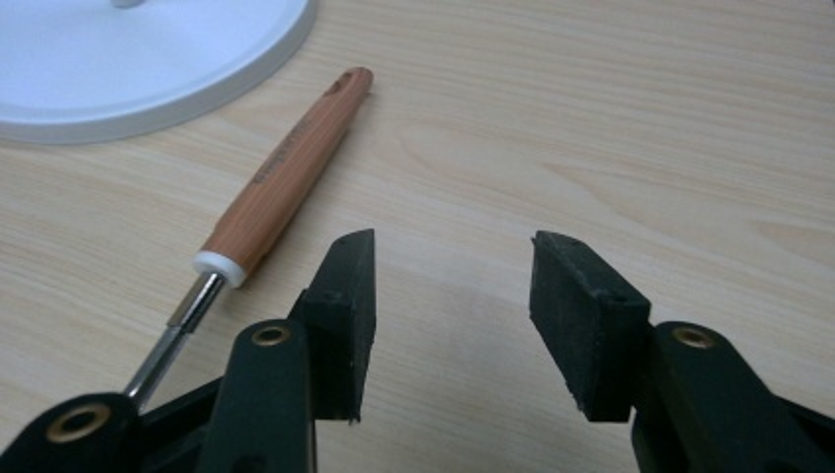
Width-wise, the wooden handle near (256, 217) comes in at 19mm.
In this image, the depth of the wooden handle near (256, 217) is roughly 151mm.
